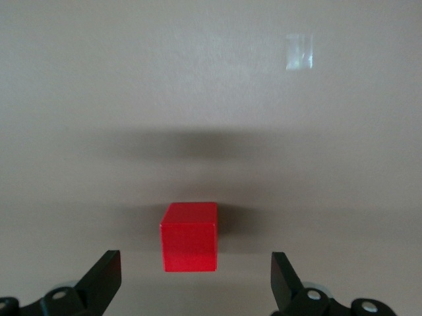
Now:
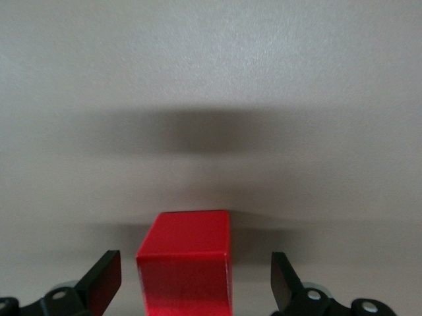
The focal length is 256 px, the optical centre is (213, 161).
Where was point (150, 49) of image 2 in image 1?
[172, 97]
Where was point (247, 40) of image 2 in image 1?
[232, 95]
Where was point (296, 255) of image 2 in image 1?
[261, 233]
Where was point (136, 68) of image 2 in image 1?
[162, 108]
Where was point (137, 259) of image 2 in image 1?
[160, 227]
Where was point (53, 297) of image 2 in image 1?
on the gripper
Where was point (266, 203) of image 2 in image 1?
[242, 197]
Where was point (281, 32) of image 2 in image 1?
[253, 92]
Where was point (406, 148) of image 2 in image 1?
[329, 164]
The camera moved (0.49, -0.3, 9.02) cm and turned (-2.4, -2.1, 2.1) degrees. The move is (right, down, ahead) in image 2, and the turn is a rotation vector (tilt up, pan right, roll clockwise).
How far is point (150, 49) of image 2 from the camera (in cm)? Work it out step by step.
Same point in image 1: (172, 97)
Lens distortion: small
Corrected for the turn = (172, 97) rotated by (2.4, 2.1, -2.1) degrees = (179, 87)
Disparity in y = 87 - 49 = 38 px
Pixels from centre = 87 - 161 = -74 px
Depth = (focal length * move down - pixels from centre * move ahead) / disparity = (256 * (-0.3) - (-74) * 9.02) / 38 = (-76.8 - (-667.48)) / 38 = 590.68 / 38 = 15.5 cm
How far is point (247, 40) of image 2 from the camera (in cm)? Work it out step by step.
Same point in image 1: (232, 95)
Lens distortion: small
Corrected for the turn = (232, 95) rotated by (2.4, 2.1, -2.1) degrees = (239, 82)
Disparity in y = 82 - 40 = 42 px
Pixels from centre = 82 - 161 = -79 px
Depth = (focal length * move down - pixels from centre * move ahead) / disparity = (256 * (-0.3) - (-79) * 9.02) / 42 = (-76.8 - (-712.58)) / 42 = 635.78 / 42 = 15.1 cm
